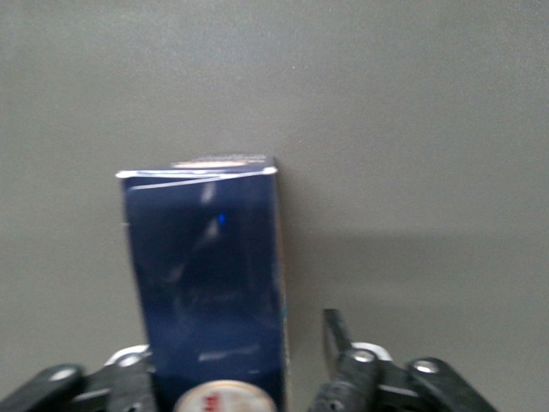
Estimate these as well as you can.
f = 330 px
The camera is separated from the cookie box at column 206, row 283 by 9.7 cm.
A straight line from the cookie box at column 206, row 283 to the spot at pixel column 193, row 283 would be 0.4 cm long.
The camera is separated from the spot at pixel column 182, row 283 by 9.7 cm.
